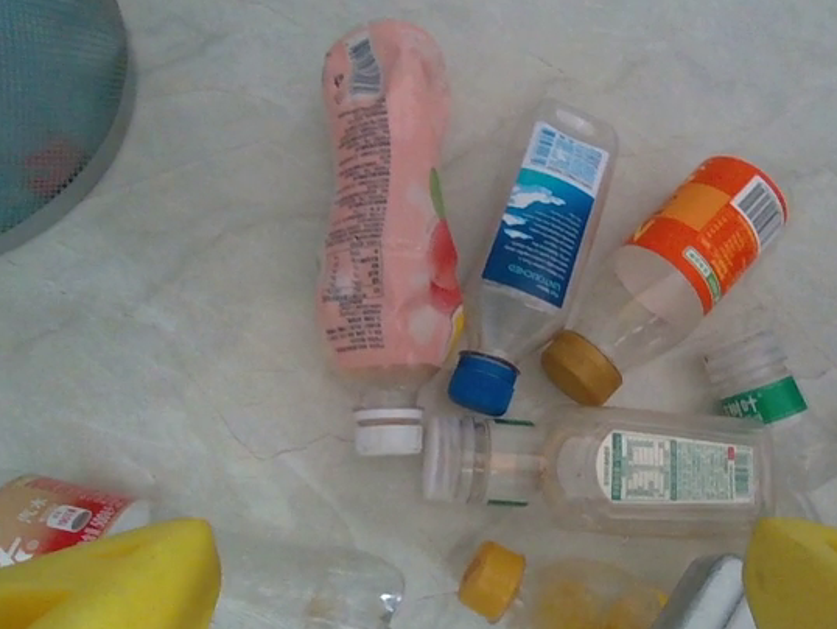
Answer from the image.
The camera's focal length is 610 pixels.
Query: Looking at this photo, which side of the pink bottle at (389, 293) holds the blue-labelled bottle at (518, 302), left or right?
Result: Right
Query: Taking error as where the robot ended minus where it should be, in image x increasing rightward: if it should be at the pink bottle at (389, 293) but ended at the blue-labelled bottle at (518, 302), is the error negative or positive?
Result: Positive
